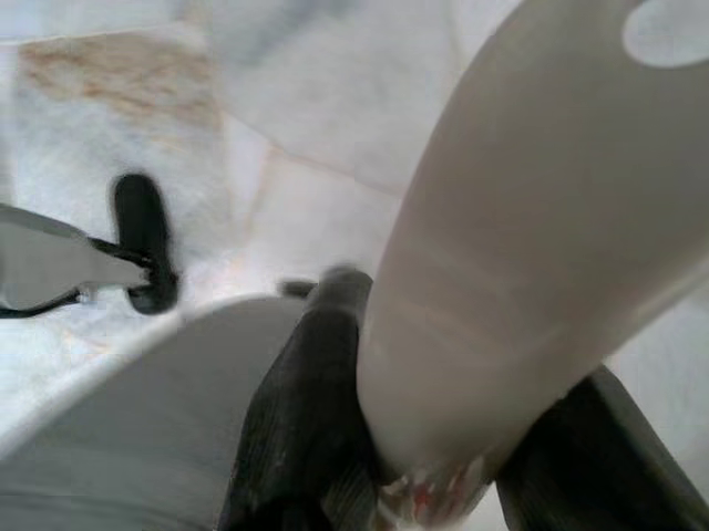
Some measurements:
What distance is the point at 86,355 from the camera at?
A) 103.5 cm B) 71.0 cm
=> B
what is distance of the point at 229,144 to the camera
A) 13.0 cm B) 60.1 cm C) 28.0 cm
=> B
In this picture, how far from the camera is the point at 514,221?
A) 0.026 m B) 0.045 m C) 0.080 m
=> C
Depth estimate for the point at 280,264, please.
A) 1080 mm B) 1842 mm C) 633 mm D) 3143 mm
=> C
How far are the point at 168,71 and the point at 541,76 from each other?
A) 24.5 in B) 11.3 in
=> A
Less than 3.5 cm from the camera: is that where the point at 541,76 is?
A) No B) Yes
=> A
